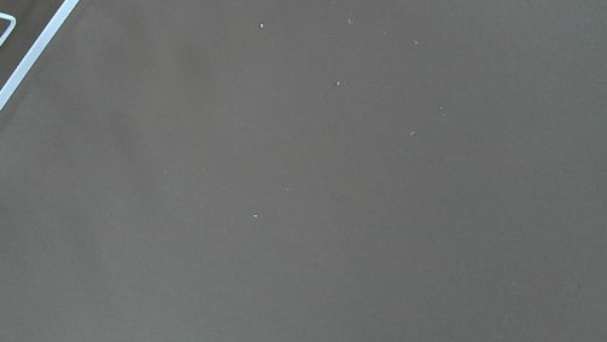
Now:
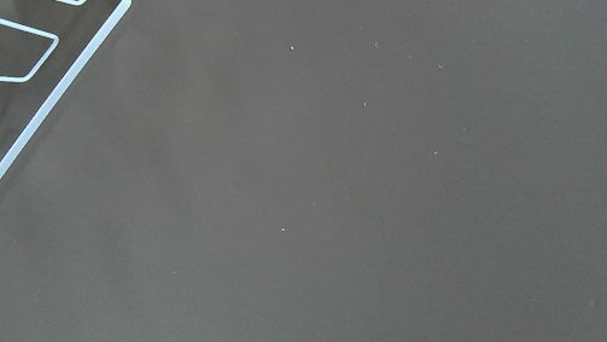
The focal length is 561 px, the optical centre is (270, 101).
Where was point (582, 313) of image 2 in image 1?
[564, 296]
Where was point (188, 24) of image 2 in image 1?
[153, 2]
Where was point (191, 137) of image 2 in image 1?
[158, 121]
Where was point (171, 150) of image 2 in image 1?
[138, 135]
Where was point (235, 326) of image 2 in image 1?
[208, 316]
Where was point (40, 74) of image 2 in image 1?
out of view
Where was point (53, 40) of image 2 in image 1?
[10, 21]
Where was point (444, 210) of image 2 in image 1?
[422, 193]
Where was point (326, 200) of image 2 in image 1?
[300, 184]
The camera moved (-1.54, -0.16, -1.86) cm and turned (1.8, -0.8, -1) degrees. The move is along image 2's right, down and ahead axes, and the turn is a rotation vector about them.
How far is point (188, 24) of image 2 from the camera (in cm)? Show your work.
In image 1: (153, 2)
Lens distortion: small
Corrected for the turn = (153, 2) rotated by (-1.8, 0.8, 1) degrees = (163, 18)
Disparity in x = 163 − 188 = -25 px
Pixels from centre = 163 − 270 = -107 px
Depth = (focal length × move right − pixels from centre × move ahead) ÷ disparity = (561 × (-1.54) − (-107) × (-1.86)) ÷ (-25) = (-863.94 − 199.02) ÷ (-25) = -1062.96 ÷ (-25) = 42.5 cm
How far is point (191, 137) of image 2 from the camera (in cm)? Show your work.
In image 1: (158, 121)
Lens distortion: small
Corrected for the turn = (158, 121) rotated by (-1.8, 0.8, 1) degrees = (165, 137)
Disparity in x = 165 − 191 = -26 px
Pixels from centre = 165 − 270 = -105 px
Depth = (focal length × move right − pixels from centre × move ahead) ÷ disparity = (561 × (-1.54) − (-105) × (-1.86)) ÷ (-26) = (-863.94 − 195.3) ÷ (-26) = -1059.24 ÷ (-26) = 40.7 cm
